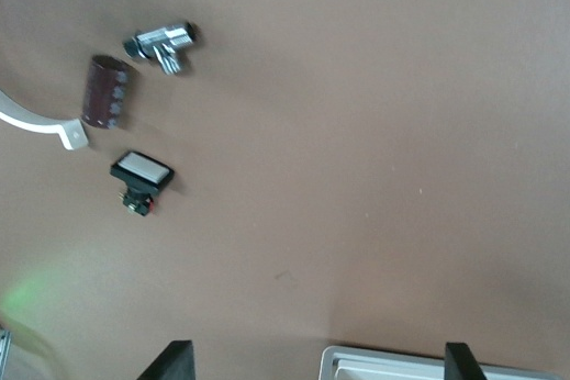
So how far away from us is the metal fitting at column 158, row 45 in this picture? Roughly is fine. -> About 359 mm
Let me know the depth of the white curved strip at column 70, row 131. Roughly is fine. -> About 407 mm
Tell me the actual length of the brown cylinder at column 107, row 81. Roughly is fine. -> About 64 mm
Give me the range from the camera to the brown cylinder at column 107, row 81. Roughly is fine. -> About 373 mm
